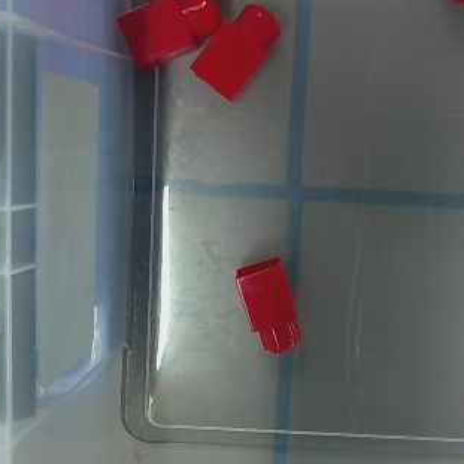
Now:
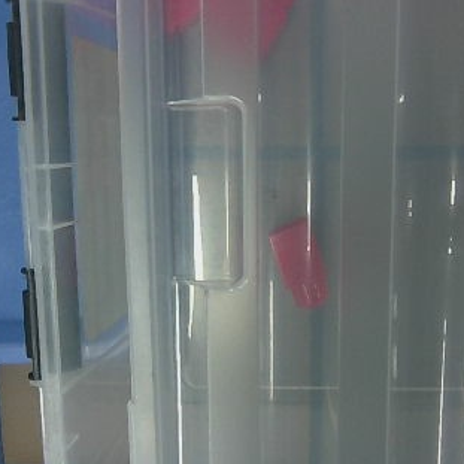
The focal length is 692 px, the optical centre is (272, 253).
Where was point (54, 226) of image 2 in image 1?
[13, 270]
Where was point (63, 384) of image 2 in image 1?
[14, 434]
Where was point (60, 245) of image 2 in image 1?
[18, 290]
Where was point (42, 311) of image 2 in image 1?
out of view
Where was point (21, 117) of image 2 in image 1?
out of view
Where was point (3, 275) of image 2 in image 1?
out of view
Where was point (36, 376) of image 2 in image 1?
out of view
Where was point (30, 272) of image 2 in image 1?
out of view
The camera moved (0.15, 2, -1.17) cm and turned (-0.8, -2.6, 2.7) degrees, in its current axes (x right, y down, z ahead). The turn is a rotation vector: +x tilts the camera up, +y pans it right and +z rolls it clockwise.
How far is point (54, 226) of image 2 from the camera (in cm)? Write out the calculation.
Match in image 1: (13, 270)
Lens distortion: small
With the camera's turn undone = (13, 270) rotated by (0.8, 2.6, -2.7) degrees = (49, 271)
Disparity in y = 271 − 226 = 45 px
Pixels from centre = 271 − 253 = 18 px
Depth = (focal length × move down − pixels from centre × move ahead) / disparity = (692 × 2 − 18 × (-1.17)) / 45 = (1384 − (-21.06)) / 45 = 1405.06 / 45 = 31.2 cm
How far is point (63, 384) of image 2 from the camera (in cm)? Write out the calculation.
Match in image 1: (14, 434)
Lens distortion: small
With the camera's turn undone = (14, 434) rotated by (0.8, 2.6, -2.7) degrees = (58, 432)
Disparity in y = 432 − 384 = 48 px
Pixels from centre = 432 − 253 = 179 px
Depth = (focal length × move down − pixels from centre × move ahead) / disparity = (692 × 2 − 179 × (-1.17)) / 48 = (1384 − (-209.43)) / 48 = 1593.43 / 48 = 33.2 cm
